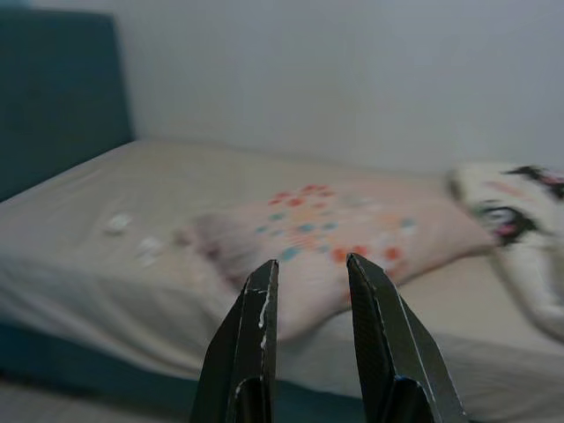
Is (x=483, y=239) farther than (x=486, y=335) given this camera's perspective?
Yes

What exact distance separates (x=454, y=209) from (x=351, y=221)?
0.967 feet

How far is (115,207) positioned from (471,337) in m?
0.887

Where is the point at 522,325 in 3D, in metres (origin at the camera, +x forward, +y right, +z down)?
(0.661, 0.433, 0.211)

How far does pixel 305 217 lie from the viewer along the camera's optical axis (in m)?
0.726

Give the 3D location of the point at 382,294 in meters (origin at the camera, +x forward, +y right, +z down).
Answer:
(0.089, 0.024, 0.021)

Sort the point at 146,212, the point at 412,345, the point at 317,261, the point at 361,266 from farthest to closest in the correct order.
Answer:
1. the point at 146,212
2. the point at 317,261
3. the point at 361,266
4. the point at 412,345

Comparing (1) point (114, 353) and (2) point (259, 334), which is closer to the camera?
(2) point (259, 334)

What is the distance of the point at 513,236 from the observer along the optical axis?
0.862 meters

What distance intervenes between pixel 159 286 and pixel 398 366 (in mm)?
704

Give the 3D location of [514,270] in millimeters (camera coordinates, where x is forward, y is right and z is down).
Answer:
(765, 484, 127)

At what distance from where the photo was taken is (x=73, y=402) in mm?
952

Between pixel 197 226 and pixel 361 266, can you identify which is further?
pixel 197 226

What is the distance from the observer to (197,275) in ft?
2.408

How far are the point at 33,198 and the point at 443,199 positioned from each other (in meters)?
1.074

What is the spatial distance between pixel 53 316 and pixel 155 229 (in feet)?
0.923

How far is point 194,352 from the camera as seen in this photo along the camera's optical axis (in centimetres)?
72.2

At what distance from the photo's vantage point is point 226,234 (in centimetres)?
73.0

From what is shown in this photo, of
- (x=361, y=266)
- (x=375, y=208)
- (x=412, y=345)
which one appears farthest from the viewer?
(x=375, y=208)

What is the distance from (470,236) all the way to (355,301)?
0.842m

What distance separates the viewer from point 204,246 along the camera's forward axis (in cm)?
78.3

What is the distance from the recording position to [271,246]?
25.67 inches

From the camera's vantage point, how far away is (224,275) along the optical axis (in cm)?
72.0
